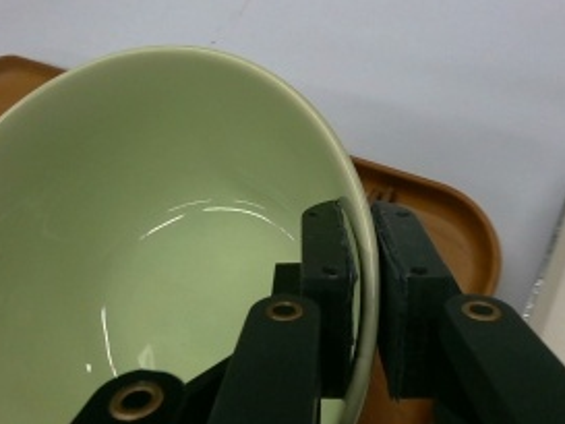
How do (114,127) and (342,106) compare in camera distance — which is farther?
(342,106)

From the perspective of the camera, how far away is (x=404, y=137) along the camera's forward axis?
21.2 centimetres

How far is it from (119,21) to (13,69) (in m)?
0.084

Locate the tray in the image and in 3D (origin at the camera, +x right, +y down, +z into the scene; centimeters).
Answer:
(437, 220), at (6.5, 0.3, 18.3)

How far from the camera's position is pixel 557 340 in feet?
0.497

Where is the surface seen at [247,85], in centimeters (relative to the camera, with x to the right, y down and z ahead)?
(-0.7, -2.6, 9.2)

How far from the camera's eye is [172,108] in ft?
0.348

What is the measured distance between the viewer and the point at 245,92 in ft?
0.308

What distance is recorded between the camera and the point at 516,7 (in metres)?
0.227

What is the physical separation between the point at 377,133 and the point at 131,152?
13.4cm

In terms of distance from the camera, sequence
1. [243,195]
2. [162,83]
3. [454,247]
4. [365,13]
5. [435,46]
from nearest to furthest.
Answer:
[162,83] < [243,195] < [454,247] < [435,46] < [365,13]

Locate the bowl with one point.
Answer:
(116, 263)

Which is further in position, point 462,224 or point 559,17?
point 559,17

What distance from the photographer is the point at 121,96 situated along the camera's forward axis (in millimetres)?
106

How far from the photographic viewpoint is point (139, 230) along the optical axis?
0.135 m

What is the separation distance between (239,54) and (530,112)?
170 mm

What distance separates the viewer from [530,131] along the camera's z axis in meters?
0.192

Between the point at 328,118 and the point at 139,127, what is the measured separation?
13.7cm

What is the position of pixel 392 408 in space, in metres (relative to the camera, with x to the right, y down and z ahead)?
(0.039, 0.070, 0.157)
